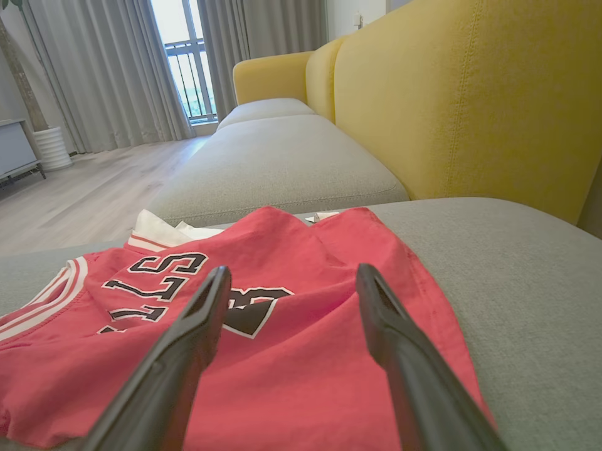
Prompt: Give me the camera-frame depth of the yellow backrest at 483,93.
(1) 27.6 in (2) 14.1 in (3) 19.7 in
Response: 3

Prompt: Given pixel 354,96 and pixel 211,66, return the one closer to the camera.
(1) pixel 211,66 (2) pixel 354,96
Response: 2

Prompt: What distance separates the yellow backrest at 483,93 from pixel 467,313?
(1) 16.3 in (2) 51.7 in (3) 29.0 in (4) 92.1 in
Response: 1

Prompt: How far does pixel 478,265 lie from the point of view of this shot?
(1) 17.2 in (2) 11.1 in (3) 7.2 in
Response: 2

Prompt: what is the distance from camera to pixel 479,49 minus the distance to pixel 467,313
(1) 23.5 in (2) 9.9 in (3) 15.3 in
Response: 2

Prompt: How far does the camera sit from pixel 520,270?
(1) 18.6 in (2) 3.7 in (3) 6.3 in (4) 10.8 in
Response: 4

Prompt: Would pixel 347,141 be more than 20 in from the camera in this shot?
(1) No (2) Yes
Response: 2

